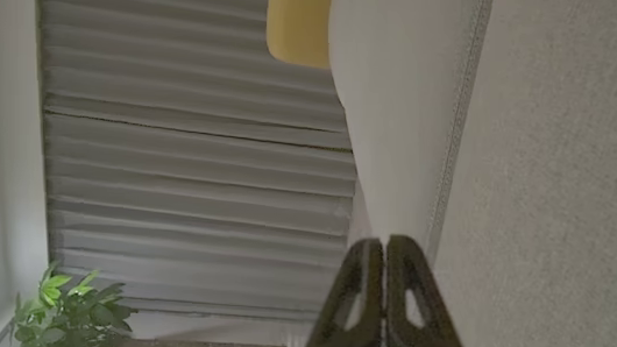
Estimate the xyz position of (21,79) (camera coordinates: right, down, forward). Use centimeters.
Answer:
(-172.6, -56.2, 373.5)

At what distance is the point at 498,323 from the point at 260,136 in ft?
11.905

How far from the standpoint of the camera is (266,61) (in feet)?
12.171

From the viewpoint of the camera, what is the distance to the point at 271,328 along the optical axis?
164.34 inches

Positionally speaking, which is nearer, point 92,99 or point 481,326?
point 481,326

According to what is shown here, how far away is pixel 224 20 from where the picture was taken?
3.641 metres

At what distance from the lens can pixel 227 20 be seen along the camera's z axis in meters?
3.639

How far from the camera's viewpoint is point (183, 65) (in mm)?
3734

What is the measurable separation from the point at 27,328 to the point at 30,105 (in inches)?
53.55

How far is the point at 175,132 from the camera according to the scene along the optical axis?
3.864 m

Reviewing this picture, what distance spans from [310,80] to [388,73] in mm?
2982

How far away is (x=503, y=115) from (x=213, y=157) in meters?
3.685

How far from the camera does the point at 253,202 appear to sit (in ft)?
13.151

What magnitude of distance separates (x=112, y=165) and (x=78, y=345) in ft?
3.854

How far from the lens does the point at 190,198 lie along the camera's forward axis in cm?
401.4

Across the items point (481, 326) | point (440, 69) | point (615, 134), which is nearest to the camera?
point (615, 134)

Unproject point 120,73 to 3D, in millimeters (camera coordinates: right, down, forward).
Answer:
(-1150, -611, 3760)

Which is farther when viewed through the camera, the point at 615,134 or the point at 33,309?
the point at 33,309

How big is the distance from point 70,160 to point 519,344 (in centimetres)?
405.2

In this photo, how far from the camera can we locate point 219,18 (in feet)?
11.933

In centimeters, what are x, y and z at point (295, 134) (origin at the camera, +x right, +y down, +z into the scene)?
(-8.0, -25.5, 384.9)

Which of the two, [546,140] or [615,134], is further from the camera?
[546,140]

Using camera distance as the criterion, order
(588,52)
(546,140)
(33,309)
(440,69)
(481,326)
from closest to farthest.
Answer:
(588,52) < (546,140) < (481,326) < (440,69) < (33,309)
